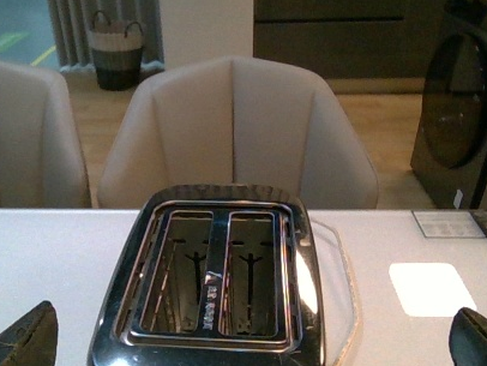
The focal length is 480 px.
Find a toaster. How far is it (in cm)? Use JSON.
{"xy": [206, 353], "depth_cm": 29.5}
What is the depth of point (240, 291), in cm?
45.2
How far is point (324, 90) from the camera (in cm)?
88.9
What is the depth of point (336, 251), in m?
0.686
